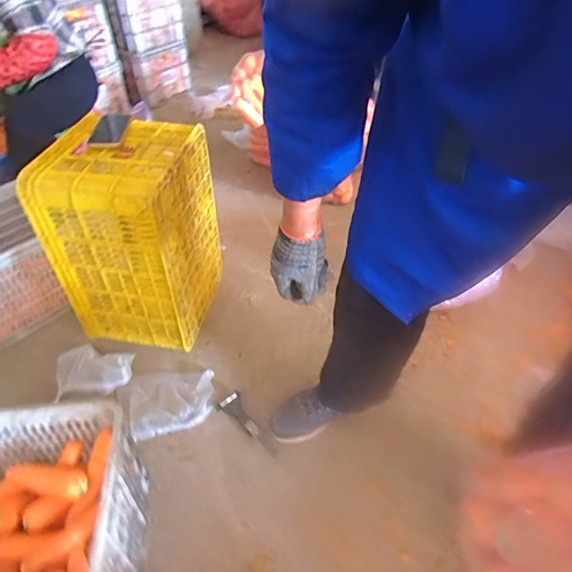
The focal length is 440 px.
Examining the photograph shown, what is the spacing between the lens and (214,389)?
3.655ft

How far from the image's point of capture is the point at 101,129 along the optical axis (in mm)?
1033

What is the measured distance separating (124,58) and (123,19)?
17.8cm

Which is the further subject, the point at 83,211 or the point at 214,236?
the point at 214,236

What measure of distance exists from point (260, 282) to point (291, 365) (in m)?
0.372

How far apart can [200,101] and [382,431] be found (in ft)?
7.012

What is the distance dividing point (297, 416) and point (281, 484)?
156 millimetres

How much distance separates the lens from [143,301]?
107.5cm

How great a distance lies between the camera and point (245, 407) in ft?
3.541

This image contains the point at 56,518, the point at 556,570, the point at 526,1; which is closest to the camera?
the point at 526,1

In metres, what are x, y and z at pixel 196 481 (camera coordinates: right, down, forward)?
(-0.203, 0.443, 0.973)

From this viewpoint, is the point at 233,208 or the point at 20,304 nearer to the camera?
the point at 20,304

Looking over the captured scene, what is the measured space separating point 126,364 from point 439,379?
83.6 cm

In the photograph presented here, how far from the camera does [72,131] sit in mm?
1017

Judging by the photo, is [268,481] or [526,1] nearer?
[526,1]

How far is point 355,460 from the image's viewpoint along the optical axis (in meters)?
0.986

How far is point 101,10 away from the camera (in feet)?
6.961

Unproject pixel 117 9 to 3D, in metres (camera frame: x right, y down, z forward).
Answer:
(-0.834, -1.366, 2.168)

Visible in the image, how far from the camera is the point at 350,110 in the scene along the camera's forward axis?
476 millimetres

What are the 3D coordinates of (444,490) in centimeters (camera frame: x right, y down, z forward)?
(33.6, 43.6, 92.9)

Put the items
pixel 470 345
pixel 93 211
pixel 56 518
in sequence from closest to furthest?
pixel 56 518
pixel 93 211
pixel 470 345

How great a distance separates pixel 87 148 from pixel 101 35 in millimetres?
1489

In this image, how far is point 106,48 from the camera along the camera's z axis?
217.2cm
